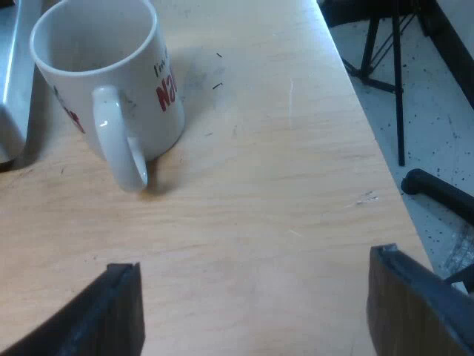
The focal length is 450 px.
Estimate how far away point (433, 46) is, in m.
1.461
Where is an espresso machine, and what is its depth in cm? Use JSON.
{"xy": [11, 89], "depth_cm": 33.5}
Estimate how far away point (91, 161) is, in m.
0.354
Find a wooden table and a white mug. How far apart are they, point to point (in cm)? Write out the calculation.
Wooden table: pixel (252, 222), depth ≈ 31.5 cm
White mug: pixel (104, 81), depth ≈ 27.5 cm
Offset across the image ≈ 12.6 cm
Depth offset = 31.5 - 27.5 = 4.0 cm
Distance = sqrt(offset across the image^2 + depth offset^2) = sqrt(12.6^2 + 4.0^2) = 13.2 cm
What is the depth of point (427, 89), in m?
1.368
